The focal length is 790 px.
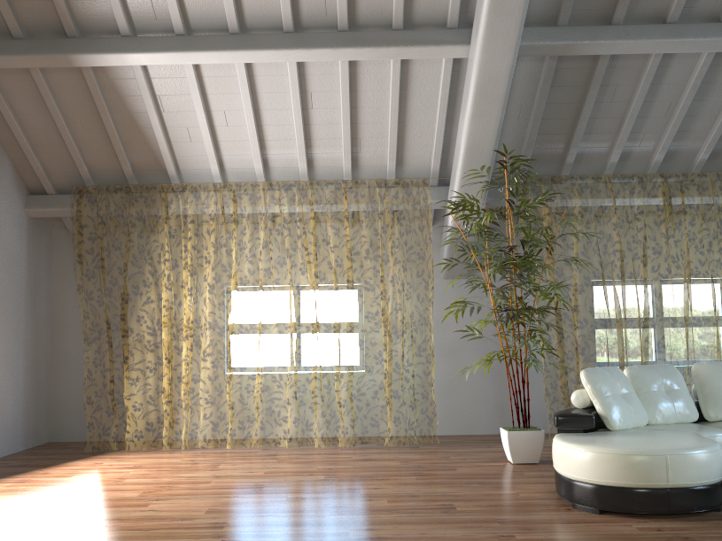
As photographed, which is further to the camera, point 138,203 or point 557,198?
point 138,203

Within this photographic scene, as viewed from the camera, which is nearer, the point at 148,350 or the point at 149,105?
the point at 149,105

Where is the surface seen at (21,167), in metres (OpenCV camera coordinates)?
(-3.31, -1.00, 7.60)

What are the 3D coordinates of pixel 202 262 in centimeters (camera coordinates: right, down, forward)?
(-328, -16, 1620)

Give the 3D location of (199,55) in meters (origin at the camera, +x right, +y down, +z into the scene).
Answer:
(-1.25, -1.67, 6.09)

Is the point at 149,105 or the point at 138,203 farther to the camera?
the point at 138,203

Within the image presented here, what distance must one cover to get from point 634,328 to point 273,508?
9.31 m

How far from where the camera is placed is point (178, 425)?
15806mm

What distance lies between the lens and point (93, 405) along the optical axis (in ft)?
54.1

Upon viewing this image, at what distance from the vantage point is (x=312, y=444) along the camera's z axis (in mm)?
14261

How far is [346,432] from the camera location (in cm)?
1402

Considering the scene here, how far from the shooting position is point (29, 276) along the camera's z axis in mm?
7852

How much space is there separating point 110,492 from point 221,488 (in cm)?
74

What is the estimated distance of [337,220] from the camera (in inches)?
567

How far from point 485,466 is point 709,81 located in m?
3.81

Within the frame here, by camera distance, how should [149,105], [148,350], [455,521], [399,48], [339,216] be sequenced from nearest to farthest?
[455,521]
[399,48]
[149,105]
[339,216]
[148,350]

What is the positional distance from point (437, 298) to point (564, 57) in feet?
9.58

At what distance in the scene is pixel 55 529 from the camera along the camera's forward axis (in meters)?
4.23

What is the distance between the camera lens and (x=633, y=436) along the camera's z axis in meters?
4.74

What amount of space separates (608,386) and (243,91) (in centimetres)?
380

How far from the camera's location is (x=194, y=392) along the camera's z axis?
15.8 m

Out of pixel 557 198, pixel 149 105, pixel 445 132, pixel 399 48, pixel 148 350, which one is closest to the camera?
pixel 399 48

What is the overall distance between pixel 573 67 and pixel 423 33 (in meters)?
1.41
